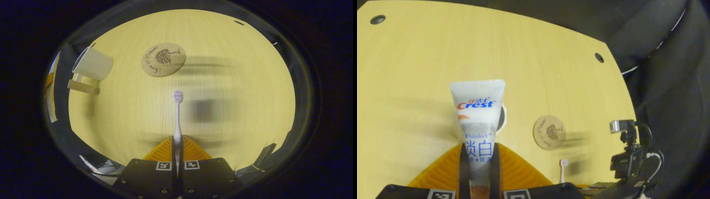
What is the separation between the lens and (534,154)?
1.199 feet

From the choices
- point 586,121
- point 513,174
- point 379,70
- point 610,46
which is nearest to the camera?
point 513,174

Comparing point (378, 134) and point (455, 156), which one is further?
point (378, 134)

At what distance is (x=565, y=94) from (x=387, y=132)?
0.48m

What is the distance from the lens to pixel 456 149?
127 millimetres

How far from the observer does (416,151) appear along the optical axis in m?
0.24

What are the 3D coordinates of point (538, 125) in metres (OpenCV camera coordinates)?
(0.013, 0.074, 0.401)

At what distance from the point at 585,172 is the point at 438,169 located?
0.43m

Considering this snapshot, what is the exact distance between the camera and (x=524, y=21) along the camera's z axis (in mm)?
596

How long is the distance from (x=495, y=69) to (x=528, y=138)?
224mm

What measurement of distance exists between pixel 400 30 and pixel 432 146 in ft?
1.40

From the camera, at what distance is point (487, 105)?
0.12 metres

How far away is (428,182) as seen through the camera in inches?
2.90

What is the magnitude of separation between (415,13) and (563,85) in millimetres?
607

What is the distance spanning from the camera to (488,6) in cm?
55.0

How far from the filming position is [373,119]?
0.21 metres

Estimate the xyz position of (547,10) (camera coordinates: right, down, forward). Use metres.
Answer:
(0.095, -0.433, 0.612)

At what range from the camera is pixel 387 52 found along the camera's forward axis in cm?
28.3

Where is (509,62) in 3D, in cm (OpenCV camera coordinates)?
(-6.9, -12.3, 45.3)

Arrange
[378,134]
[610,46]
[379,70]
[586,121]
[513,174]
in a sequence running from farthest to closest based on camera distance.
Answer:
[610,46], [586,121], [379,70], [378,134], [513,174]

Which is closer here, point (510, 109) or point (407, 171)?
point (407, 171)

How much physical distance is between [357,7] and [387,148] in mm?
849

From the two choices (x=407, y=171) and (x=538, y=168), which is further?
(x=538, y=168)
